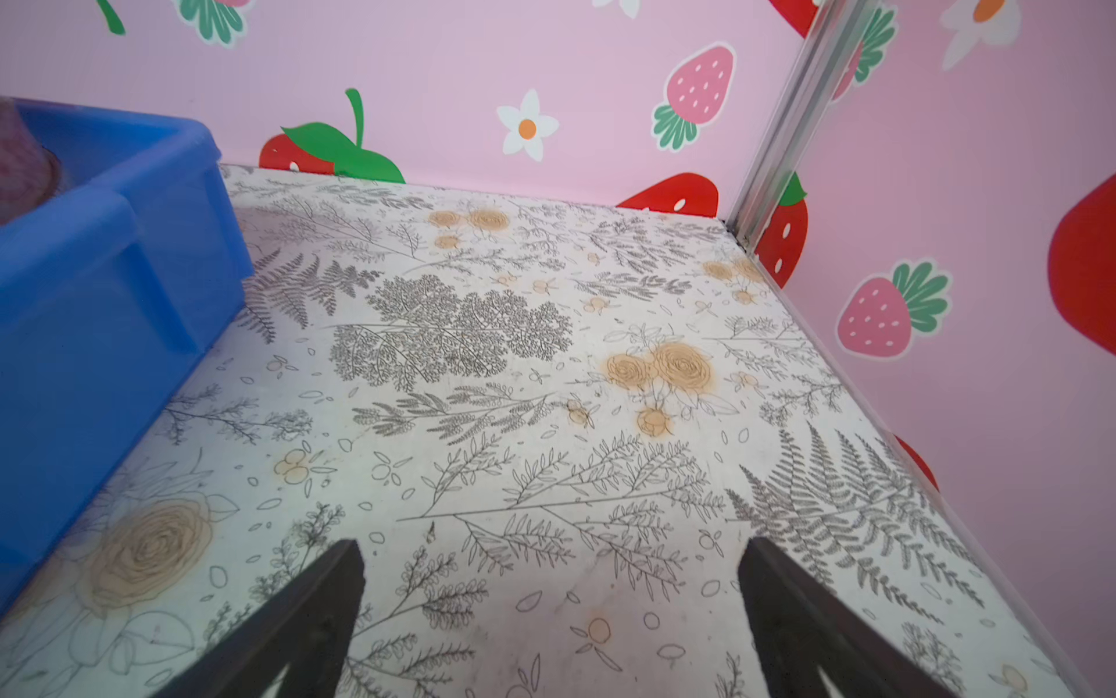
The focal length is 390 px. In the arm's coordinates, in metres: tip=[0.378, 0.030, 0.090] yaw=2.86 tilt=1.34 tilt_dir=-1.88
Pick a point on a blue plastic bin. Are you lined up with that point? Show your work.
Blue plastic bin: at (125, 263)
Where the gripper would land, going straight down: (518, 660)
Error right in the image: about -0.168 m
Error up in the image: about 0.098 m
Image right, in the arm's axes = (cos(yaw), sin(yaw)) = (cos(2.86), sin(2.86)) = (-0.961, 0.278)
Image up, in the arm's axes = (-sin(yaw), cos(yaw)) = (-0.278, -0.961)
Move = error right * image right + error up * image up = -0.168 * (-0.961, 0.278) + 0.098 * (-0.278, -0.961) = (0.134, -0.141) m
Target = tip + move = (0.378, 0.030) + (0.134, -0.141) = (0.512, -0.111) m
Distance to move = sqrt(0.134^2 + (-0.141)^2) = 0.195 m
Lined up (within 0.02 m)? 0.195 >= 0.02, so no
